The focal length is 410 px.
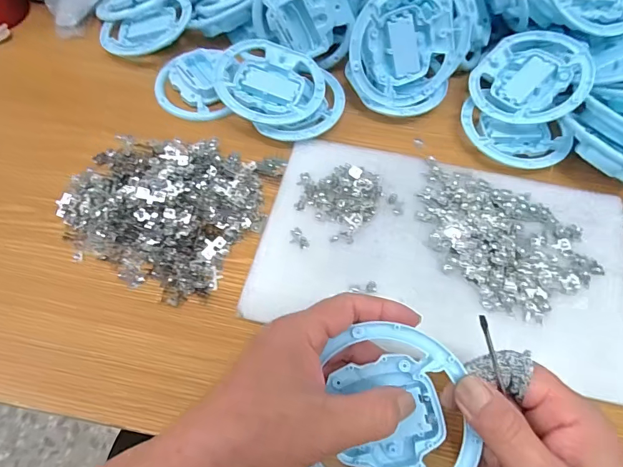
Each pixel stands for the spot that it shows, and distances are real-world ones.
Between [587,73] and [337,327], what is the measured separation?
1.147ft

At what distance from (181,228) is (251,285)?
76 millimetres

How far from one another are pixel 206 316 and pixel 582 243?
1.061ft

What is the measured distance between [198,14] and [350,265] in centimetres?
36.1

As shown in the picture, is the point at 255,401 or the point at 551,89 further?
the point at 551,89

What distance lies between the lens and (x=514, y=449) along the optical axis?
7.67 inches

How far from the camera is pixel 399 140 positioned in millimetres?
431

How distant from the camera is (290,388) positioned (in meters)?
0.195

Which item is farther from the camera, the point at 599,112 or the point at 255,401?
the point at 599,112

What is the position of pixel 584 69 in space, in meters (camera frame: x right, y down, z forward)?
(0.256, -0.153, 0.381)

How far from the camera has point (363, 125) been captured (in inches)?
17.18

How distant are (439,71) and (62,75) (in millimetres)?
525

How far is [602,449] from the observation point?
0.192 meters

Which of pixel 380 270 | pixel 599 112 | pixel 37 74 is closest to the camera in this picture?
pixel 380 270

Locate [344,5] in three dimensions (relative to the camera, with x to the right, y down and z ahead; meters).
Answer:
(0.033, -0.224, 0.401)

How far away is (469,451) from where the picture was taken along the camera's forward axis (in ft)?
0.728

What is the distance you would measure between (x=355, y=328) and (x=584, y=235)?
0.248 meters

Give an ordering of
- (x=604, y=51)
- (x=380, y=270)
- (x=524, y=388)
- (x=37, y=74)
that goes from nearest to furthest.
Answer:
(x=524, y=388)
(x=380, y=270)
(x=604, y=51)
(x=37, y=74)

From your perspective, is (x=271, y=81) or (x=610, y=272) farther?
(x=271, y=81)

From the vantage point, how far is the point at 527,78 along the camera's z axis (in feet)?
1.331

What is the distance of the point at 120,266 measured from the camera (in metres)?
0.340

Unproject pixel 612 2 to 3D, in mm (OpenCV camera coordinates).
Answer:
(299, -229, 404)

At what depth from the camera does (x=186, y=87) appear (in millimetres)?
425
